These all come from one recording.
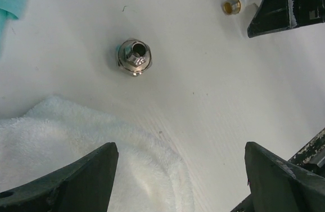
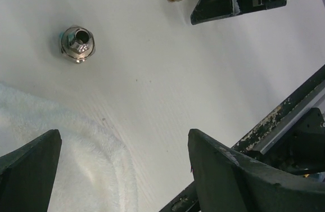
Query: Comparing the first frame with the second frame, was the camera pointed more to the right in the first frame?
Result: no
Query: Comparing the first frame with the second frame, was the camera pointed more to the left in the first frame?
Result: yes
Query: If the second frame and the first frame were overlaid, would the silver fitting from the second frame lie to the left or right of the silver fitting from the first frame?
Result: left
